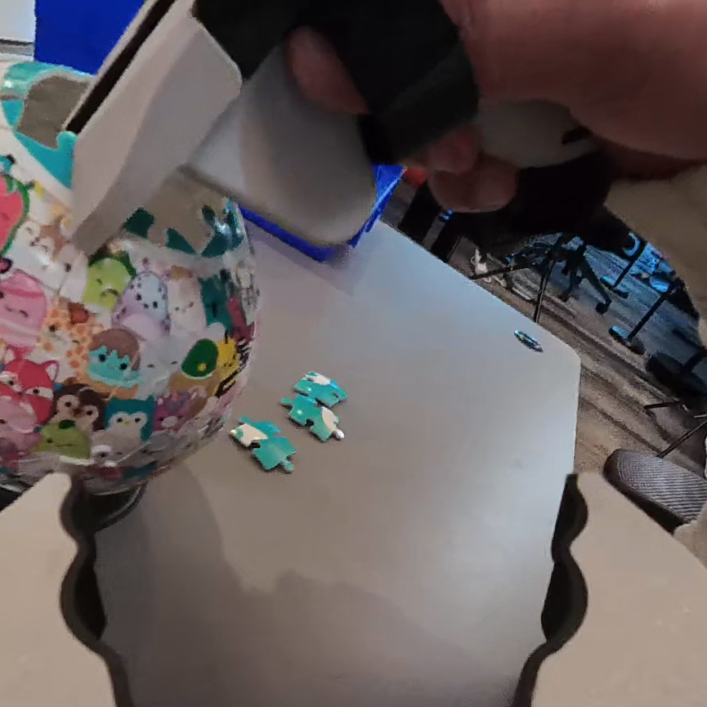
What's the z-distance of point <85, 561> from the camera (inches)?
3.6 inches
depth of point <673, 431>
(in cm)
311.8 centimeters
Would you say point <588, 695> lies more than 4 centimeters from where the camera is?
Yes
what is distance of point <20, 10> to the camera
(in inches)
29.6 inches
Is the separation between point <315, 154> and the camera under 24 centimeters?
Yes
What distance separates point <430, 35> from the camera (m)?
0.150 meters
